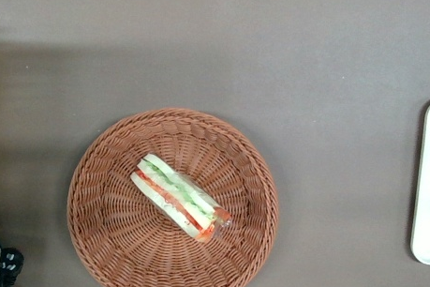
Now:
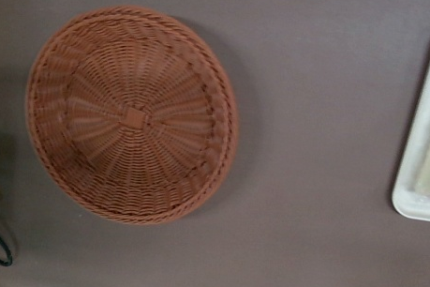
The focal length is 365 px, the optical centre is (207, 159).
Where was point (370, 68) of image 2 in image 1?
[376, 140]
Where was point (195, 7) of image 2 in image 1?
[222, 102]
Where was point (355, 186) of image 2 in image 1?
[378, 242]
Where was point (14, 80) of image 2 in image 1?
[45, 183]
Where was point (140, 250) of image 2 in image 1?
out of view
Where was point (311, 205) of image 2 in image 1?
[342, 266]
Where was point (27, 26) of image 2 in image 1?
[59, 131]
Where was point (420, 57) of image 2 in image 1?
[414, 127]
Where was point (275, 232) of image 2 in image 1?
out of view
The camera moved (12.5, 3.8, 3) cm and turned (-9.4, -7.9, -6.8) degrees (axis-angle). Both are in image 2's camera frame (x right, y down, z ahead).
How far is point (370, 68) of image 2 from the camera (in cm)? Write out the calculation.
Match in image 1: (376, 140)
Lens distortion: small
Without the rotation = (376, 140) rotated by (9.4, 7.9, 6.8) degrees = (451, 101)
Shift in x = 451 - 370 = 81 px
Pixels from centre = 451 - 207 = 244 px
Depth = (focal length * move right - pixels from centre * move ahead) / shift = (365 * 12.5 - 244 * 3) / 81 = (4562.5 - 732) / 81 = 3830.5 / 81 = 47.3 cm
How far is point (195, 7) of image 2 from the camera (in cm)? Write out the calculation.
Match in image 1: (222, 102)
Lens distortion: small
Without the rotation = (222, 102) rotated by (9.4, 7.9, 6.8) degrees = (285, 42)
Shift in x = 285 - 195 = 90 px
Pixels from centre = 285 - 207 = 78 px
Depth = (focal length * move right - pixels from centre * move ahead) / shift = (365 * 12.5 - 78 * 3) / 90 = (4562.5 - 234) / 90 = 4328.5 / 90 = 48.1 cm
